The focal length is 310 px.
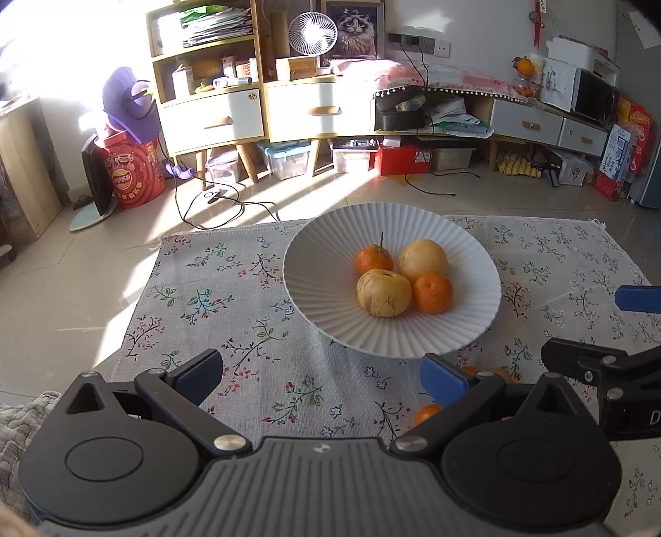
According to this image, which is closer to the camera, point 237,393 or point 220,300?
point 237,393

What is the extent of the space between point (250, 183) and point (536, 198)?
124.7cm

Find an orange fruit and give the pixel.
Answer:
[427, 413]

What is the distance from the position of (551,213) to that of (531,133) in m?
0.390

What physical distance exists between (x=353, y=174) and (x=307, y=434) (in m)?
1.144

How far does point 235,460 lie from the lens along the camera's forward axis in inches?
2.10

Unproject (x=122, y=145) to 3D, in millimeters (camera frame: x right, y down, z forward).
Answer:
(-779, -539, 940)

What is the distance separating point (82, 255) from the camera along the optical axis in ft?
3.063

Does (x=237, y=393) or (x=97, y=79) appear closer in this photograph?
(x=237, y=393)

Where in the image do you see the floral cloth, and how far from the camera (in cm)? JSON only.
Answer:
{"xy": [231, 298], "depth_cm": 30.3}

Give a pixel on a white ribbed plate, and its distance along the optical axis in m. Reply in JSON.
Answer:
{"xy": [313, 281], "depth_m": 0.285}

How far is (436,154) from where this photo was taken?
1.152m

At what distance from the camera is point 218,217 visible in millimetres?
1014

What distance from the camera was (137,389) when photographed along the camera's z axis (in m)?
0.082

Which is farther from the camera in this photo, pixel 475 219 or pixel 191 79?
pixel 191 79

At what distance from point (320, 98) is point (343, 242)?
853 millimetres

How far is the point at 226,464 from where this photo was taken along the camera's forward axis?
2.06 inches

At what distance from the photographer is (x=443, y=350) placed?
8.32 inches

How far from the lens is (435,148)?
1127 millimetres

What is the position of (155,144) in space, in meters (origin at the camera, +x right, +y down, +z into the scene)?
(-0.705, -0.586, 1.078)
